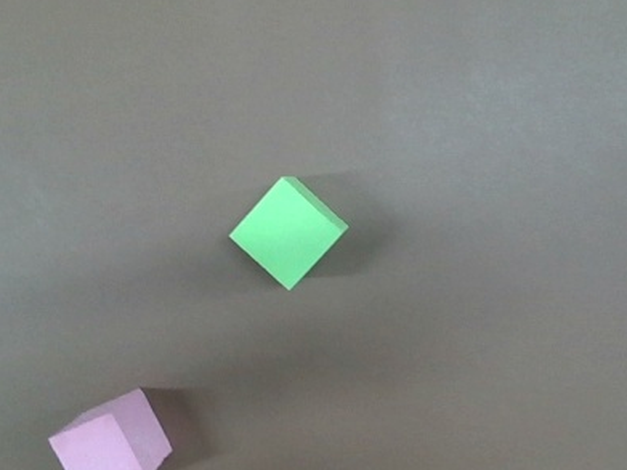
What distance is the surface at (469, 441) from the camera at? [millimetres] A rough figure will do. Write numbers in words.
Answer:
Five hundred thirteen millimetres.
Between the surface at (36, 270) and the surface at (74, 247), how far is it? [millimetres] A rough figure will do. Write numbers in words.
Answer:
Forty-two millimetres.
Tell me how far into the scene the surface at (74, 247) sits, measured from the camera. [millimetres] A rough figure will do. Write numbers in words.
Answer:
Five hundred forty-nine millimetres.
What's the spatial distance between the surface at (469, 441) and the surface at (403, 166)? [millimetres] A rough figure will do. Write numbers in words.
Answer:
Two hundred forty-one millimetres.
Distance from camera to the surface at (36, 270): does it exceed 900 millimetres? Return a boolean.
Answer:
False
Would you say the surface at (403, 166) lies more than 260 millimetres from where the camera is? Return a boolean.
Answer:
True
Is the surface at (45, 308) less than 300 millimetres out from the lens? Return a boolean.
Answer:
False
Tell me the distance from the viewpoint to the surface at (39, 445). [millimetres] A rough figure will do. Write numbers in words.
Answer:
Five hundred seventy-one millimetres.
